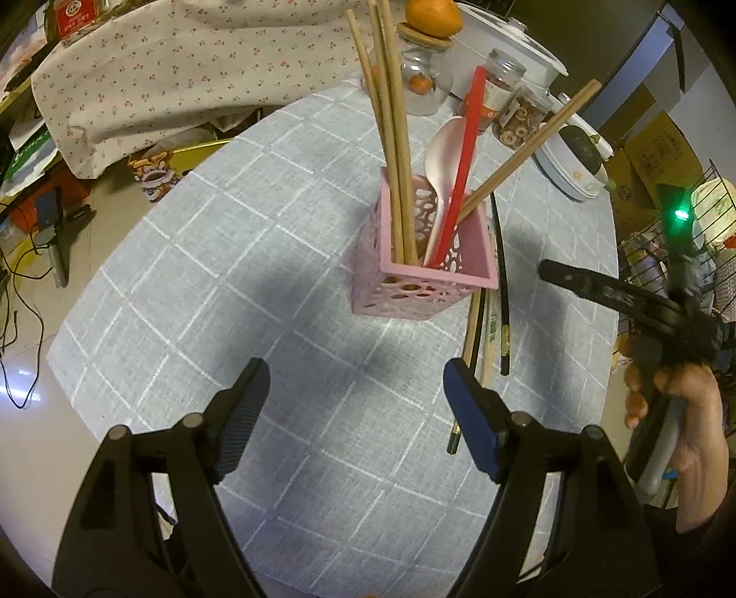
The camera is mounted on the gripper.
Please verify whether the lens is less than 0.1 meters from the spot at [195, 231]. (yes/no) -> No
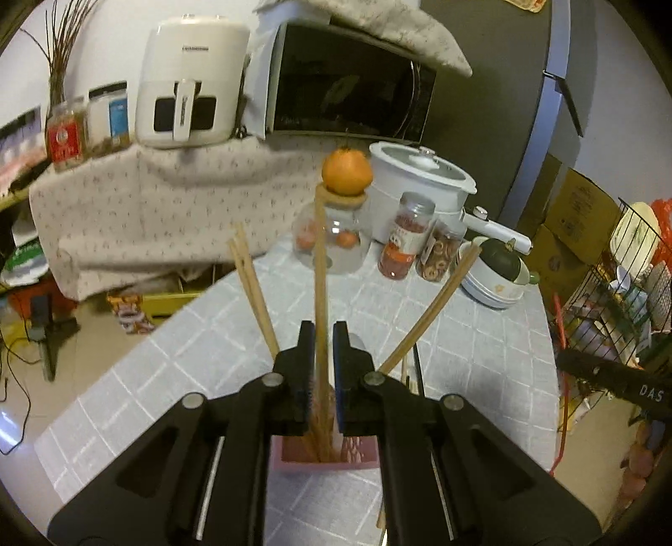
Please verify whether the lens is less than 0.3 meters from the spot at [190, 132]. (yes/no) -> No
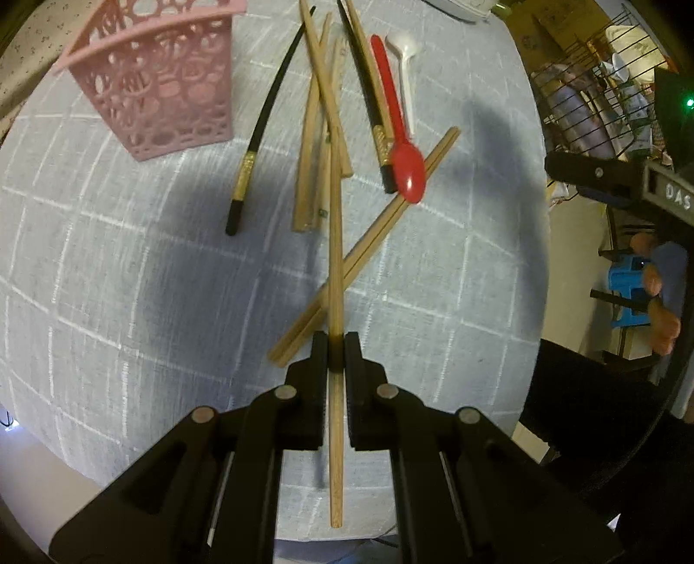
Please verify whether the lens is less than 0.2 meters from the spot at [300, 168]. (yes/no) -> Yes
